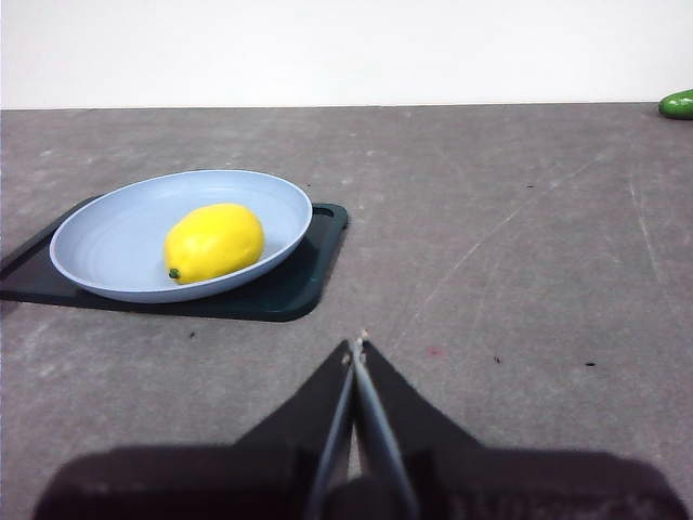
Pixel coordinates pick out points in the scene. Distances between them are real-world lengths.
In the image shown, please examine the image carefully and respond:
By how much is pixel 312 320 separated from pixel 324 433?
248 mm

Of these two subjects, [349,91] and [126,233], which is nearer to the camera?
[126,233]

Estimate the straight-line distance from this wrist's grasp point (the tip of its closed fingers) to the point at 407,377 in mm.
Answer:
166

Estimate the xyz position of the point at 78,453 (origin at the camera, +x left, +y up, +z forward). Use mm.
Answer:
(142, -100, 251)

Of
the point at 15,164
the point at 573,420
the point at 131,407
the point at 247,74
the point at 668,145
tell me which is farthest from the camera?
the point at 247,74

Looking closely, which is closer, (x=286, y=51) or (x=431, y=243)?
(x=431, y=243)

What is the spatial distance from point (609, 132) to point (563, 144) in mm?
74

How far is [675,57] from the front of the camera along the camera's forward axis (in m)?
0.65

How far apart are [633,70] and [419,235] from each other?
472 millimetres

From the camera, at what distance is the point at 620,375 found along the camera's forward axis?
0.27m

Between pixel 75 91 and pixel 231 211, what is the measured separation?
2.021 ft

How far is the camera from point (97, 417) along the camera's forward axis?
0.884 ft

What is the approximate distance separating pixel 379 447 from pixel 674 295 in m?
0.32

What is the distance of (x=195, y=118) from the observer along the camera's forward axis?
28.83 inches

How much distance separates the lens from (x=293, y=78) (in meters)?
0.73

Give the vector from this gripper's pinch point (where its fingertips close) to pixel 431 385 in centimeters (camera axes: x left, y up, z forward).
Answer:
(-4.2, -4.2, 15.3)

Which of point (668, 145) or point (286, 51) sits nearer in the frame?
point (668, 145)

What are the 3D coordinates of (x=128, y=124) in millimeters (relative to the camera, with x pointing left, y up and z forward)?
(336, 200, 728)

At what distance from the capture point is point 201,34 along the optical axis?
713mm

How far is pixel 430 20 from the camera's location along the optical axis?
664 millimetres

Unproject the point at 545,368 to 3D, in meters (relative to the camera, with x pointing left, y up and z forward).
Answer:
(-0.109, -0.063, 0.281)

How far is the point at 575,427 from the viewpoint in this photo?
0.812 ft

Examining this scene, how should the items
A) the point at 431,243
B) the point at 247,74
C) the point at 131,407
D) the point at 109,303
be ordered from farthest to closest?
the point at 247,74, the point at 431,243, the point at 109,303, the point at 131,407

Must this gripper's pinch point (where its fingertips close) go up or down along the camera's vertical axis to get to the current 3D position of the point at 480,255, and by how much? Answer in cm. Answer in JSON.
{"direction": "up", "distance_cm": 3.2}

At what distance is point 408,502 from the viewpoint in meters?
0.07

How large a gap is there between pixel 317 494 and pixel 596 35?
0.74 meters

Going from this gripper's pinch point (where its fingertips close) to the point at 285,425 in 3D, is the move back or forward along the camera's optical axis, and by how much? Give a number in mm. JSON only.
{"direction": "back", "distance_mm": 37}
